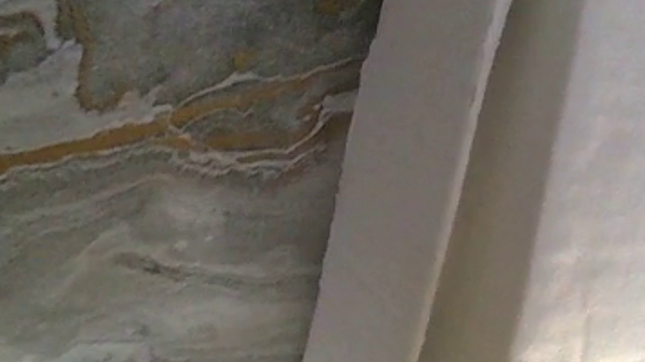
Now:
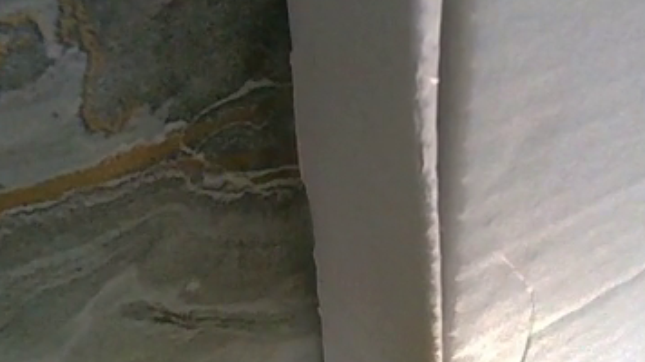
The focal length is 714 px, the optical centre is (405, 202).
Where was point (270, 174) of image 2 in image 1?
[256, 156]
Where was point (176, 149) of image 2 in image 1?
[164, 128]
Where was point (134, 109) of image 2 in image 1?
[125, 93]
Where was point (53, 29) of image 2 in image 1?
[53, 25]
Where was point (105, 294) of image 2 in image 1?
[100, 243]
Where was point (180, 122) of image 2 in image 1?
[167, 105]
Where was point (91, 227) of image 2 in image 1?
[86, 187]
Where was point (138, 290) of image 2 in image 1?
[129, 243]
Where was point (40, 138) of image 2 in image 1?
[42, 112]
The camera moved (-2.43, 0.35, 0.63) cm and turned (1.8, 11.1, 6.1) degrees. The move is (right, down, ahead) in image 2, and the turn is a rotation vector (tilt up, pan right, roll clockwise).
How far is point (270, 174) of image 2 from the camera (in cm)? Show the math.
Match in image 1: (256, 156)
Lens distortion: small
Corrected for the turn = (256, 156) rotated by (-1.8, -11.1, -6.1) degrees = (101, 201)
Disparity in x = 101 - 270 = -169 px
Pixels from centre = 101 - 405 = -304 px
Depth = (focal length × move right - pixels from centre × move ahead) / disparity = (714 × (-2.43) - (-304) × 0.63) / (-169) = (-1735.02 - (-191.52)) / (-169) = -1543.5 / (-169) = 9.1 cm
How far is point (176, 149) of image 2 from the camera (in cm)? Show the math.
Match in image 1: (164, 128)
Lens distortion: small
Corrected for the turn = (164, 128) rotated by (-1.8, -11.1, -6.1) degrees = (-8, 181)
Disparity in x = -8 - 176 = -184 px
Pixels from centre = -8 - 405 = -413 px
Depth = (focal length × move right - pixels from centre × move ahead) / disparity = (714 × (-2.43) - (-413) × 0.63) / (-184) = (-1735.02 - (-260.19)) / (-184) = -1474.83 / (-184) = 8.0 cm
